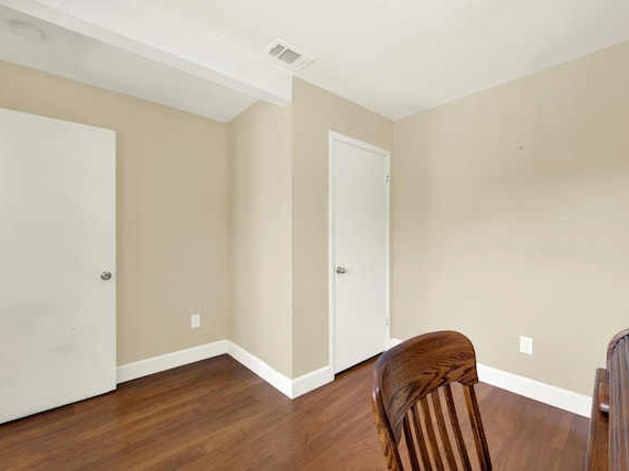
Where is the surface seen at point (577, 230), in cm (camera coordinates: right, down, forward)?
(176, -3, 187)

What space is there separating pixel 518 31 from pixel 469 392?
199 cm

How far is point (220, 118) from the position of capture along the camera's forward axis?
2880 mm

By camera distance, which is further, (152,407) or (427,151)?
(427,151)

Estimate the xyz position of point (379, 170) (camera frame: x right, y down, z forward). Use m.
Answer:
(0.64, -0.64, 2.80)

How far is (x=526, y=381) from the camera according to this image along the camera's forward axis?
2073 mm

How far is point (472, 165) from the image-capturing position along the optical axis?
7.72 feet

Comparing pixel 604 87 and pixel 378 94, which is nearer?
pixel 604 87

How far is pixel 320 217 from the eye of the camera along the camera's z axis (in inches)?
91.5

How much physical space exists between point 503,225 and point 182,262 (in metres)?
2.79

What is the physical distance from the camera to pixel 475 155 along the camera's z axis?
233cm

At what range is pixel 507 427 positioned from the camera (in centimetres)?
178

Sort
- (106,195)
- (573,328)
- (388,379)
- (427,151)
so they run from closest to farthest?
(388,379), (573,328), (106,195), (427,151)

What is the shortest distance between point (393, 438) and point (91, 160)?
2.59 metres

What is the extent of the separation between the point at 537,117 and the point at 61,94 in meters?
3.48

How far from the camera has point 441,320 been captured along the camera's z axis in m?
2.55

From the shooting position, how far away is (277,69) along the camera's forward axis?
2.06 meters

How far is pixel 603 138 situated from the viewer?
178 cm

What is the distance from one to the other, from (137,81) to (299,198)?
5.04ft

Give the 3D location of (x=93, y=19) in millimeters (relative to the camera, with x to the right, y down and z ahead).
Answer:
(-1075, -1054, 1425)

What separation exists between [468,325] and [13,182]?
345 cm

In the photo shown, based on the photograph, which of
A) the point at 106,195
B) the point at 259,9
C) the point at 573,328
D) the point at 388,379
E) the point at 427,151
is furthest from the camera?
the point at 427,151
